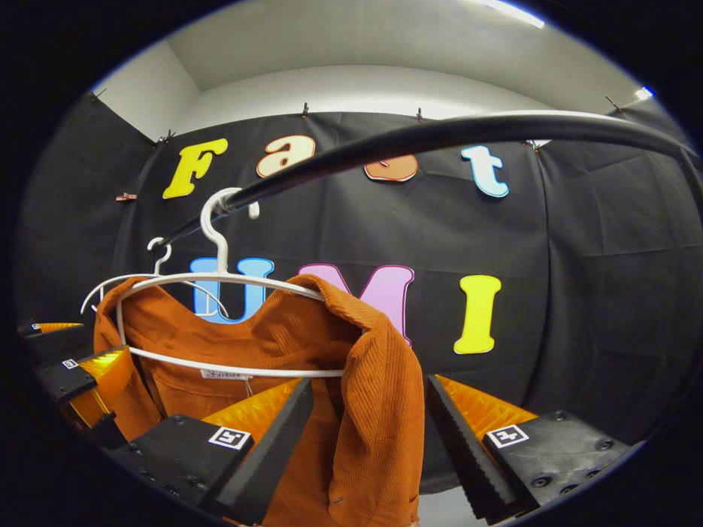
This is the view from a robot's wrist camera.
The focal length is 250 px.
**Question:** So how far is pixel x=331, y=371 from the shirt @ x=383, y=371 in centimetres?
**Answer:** Approximately 5.3 cm

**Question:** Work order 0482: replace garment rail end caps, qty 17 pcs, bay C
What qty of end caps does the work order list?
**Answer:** 17 pcs

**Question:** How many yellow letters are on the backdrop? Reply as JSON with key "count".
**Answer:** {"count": 2}

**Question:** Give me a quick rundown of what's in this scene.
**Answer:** A rust-orange corduroy garment hangs on a white hanger from a black rail, with black gripper jaws with orange parts in the foreground. Behind it is a black cloth backdrop with big colorful letters reading "Fast UMI". The ceiling and upper wall are pale.

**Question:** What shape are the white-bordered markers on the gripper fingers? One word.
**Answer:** Square

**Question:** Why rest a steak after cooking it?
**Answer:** So it keeps its juices when cut

